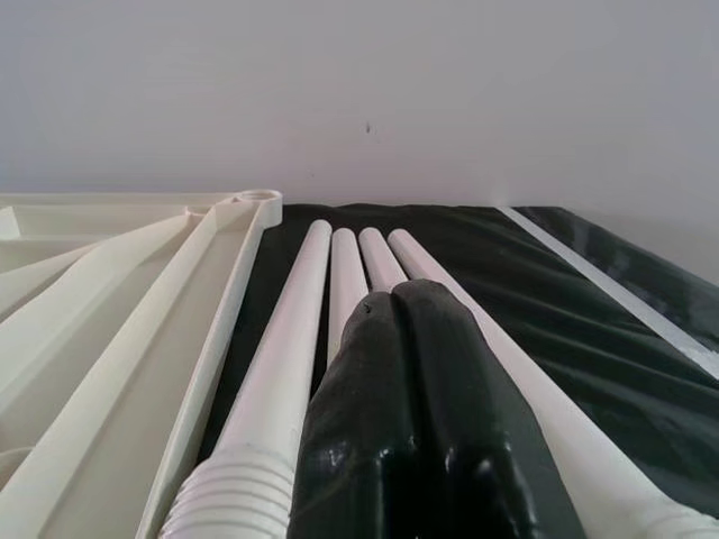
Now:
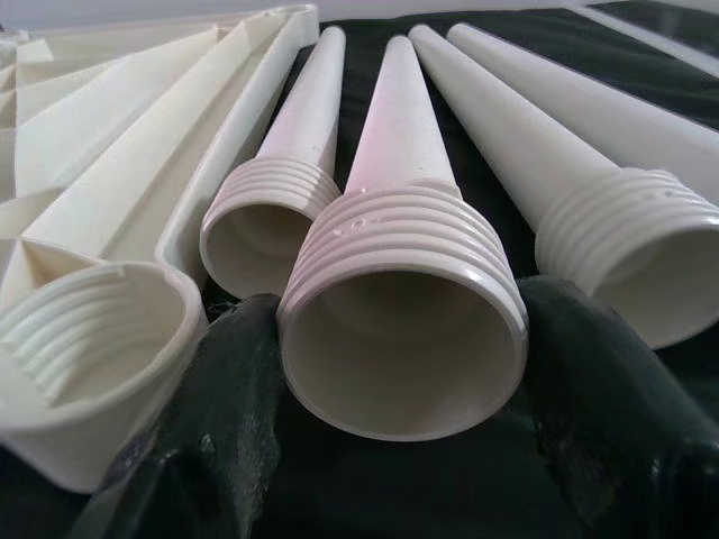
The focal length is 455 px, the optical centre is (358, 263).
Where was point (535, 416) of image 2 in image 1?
on the gripper
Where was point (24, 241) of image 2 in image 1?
out of view
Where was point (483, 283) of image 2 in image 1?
out of view
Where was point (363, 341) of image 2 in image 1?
out of view
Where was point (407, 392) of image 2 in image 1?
out of view
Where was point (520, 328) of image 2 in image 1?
out of view
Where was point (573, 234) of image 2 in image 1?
out of view
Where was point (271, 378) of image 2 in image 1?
on the gripper
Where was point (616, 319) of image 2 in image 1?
on the gripper
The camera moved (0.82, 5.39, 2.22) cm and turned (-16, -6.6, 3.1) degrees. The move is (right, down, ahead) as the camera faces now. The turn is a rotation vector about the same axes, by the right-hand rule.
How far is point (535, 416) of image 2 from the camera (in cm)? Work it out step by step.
Same point in image 1: it moves with the camera, so can't triangulate
Depth by eye ≈ 8.0 cm
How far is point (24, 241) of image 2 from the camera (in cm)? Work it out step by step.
Same point in image 1: out of view, so can't triangulate
Depth by eye ≈ 14.0 cm
